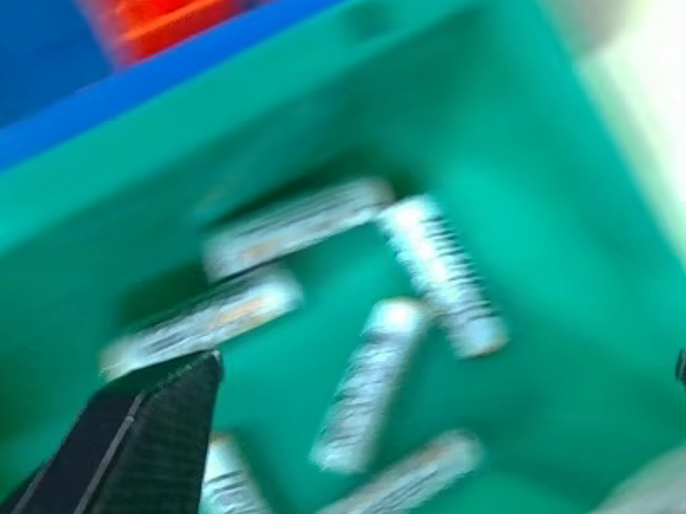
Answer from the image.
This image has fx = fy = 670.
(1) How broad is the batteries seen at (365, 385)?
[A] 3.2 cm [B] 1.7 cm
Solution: B
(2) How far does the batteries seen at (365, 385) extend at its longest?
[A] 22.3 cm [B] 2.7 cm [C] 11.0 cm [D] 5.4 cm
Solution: D
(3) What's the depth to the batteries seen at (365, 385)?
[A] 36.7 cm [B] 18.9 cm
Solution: B
